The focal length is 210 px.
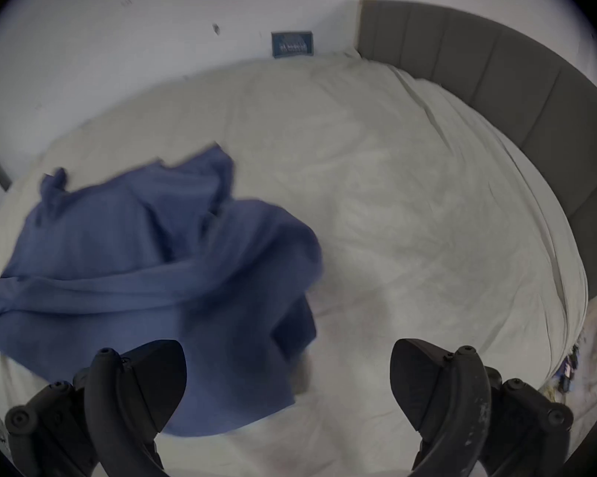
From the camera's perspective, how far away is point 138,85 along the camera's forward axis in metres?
0.565

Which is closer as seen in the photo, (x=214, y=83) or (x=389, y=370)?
(x=389, y=370)

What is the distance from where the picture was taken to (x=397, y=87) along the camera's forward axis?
38.6 centimetres

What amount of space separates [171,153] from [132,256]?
16.6 centimetres

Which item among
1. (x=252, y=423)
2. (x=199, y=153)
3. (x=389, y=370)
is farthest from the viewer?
(x=199, y=153)

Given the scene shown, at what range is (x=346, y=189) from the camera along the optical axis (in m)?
0.207

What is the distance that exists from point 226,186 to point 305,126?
152 mm

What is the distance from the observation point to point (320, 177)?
0.215 metres

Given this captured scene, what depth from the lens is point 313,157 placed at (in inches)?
9.14

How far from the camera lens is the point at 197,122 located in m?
0.293

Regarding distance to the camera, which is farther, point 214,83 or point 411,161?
point 214,83

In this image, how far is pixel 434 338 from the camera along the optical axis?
0.136 meters

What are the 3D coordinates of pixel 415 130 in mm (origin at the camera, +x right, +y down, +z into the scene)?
(189, -174, 279)

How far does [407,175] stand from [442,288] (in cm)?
13.6

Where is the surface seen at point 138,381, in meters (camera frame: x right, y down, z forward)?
(-0.073, 0.066, 0.062)

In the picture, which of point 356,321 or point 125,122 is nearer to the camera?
point 356,321

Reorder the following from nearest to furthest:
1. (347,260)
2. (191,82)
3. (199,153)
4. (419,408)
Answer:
(419,408) → (347,260) → (199,153) → (191,82)

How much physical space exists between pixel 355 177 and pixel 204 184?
156 millimetres

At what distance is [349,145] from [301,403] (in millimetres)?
274

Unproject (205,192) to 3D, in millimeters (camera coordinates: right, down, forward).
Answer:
(-86, -44, 180)

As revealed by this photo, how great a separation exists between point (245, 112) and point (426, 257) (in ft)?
1.088

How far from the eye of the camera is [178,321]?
134 mm

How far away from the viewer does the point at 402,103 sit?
33.7 centimetres
